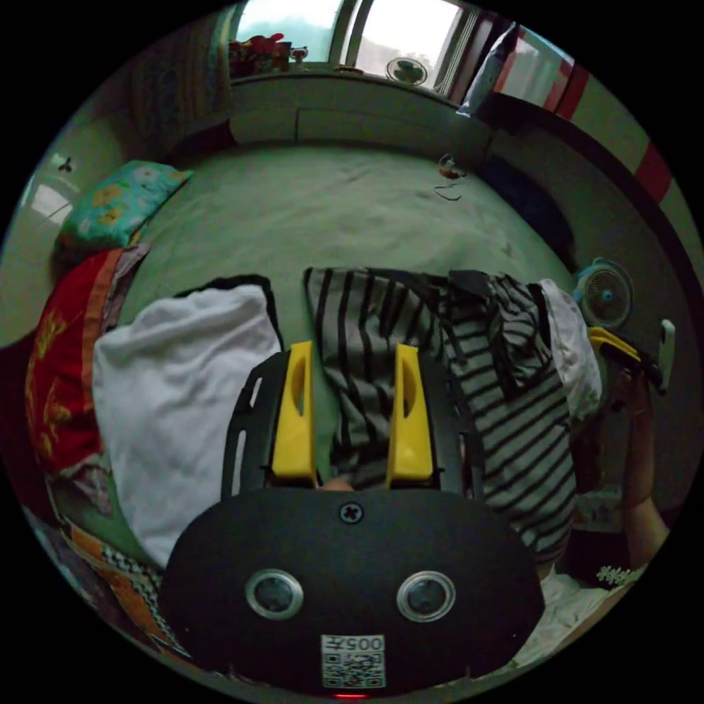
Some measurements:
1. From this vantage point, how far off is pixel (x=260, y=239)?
39.5 centimetres
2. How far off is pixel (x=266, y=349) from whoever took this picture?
25.8 centimetres
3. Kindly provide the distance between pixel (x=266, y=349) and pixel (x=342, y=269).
19.6 centimetres
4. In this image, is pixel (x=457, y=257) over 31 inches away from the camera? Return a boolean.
False
